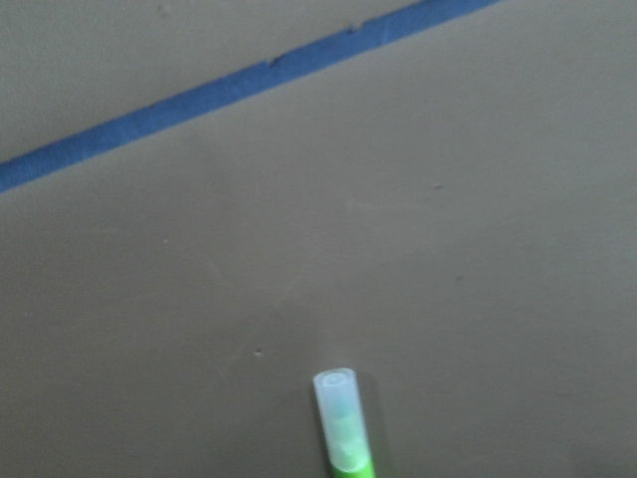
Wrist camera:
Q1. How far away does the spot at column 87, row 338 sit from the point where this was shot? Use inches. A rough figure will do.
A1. 7in

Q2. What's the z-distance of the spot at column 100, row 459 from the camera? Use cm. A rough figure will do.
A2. 19cm

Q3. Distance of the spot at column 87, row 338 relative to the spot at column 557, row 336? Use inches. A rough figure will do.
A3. 7in

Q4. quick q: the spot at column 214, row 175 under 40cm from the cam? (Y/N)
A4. Y

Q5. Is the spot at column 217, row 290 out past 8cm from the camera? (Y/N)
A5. Y

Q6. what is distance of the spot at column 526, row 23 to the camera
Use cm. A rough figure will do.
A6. 17cm

